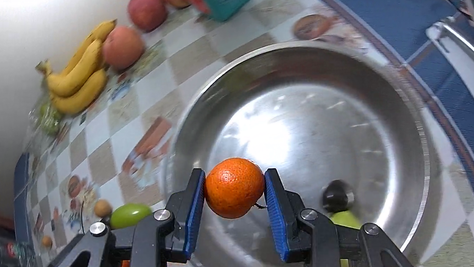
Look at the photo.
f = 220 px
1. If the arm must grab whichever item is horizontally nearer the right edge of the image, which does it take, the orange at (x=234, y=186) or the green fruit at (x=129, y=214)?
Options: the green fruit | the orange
the orange
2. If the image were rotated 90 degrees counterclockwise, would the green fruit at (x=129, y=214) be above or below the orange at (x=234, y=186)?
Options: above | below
below
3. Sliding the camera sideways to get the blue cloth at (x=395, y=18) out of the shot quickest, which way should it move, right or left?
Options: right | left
left
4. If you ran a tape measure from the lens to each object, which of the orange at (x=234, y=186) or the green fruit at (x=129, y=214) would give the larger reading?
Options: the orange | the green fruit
the green fruit
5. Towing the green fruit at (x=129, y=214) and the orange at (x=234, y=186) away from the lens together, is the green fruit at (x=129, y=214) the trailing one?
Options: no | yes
no
